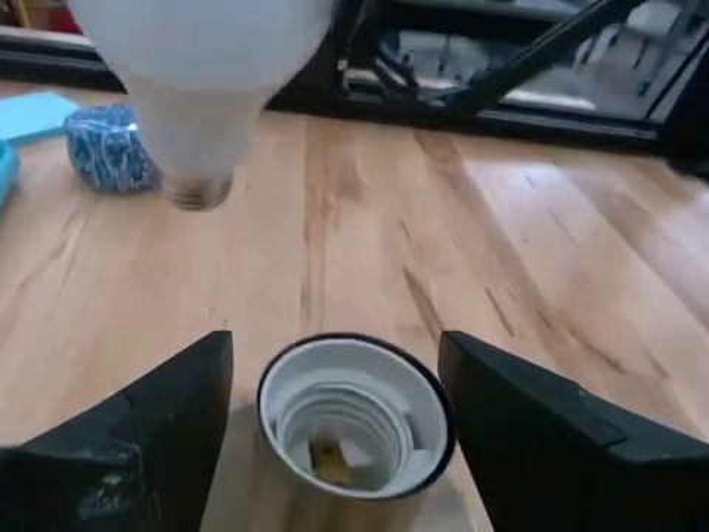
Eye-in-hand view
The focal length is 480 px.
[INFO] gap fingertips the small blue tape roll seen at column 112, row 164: 21.7 centimeters
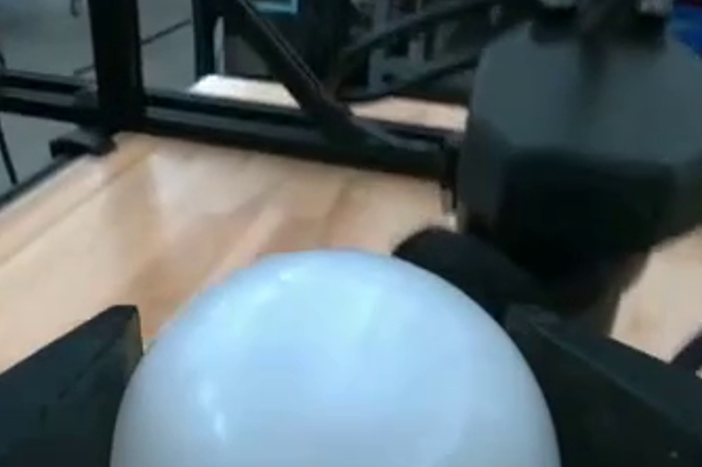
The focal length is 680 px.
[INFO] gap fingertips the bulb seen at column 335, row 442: 3.5 centimeters
